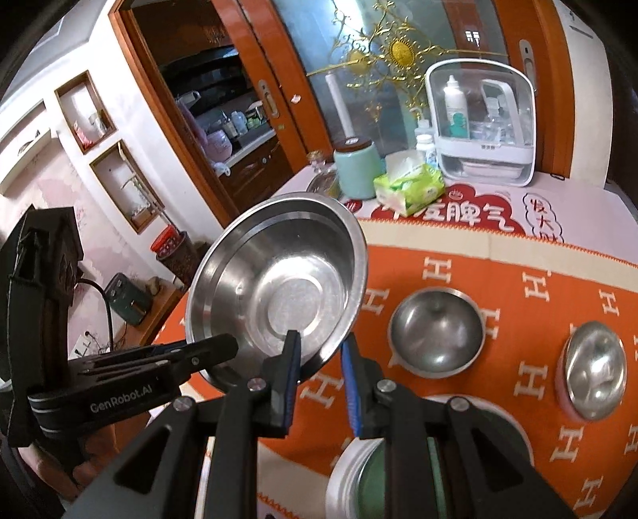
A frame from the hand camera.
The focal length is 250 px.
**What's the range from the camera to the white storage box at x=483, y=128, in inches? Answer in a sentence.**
Looking through the camera, the white storage box at x=483, y=128 is about 15.3in away.

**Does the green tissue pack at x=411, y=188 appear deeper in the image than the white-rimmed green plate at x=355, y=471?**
yes

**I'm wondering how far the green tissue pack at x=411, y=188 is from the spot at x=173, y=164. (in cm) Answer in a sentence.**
The actual distance between the spot at x=173, y=164 and the green tissue pack at x=411, y=188 is close to 138.3cm.

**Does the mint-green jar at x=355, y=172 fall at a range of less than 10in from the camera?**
no

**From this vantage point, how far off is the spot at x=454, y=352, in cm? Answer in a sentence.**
Relative to the camera, the spot at x=454, y=352 sits at a depth of 23.1cm.

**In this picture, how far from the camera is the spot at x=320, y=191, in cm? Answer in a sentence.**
Seen from the camera, the spot at x=320, y=191 lies at a depth of 56.3cm.

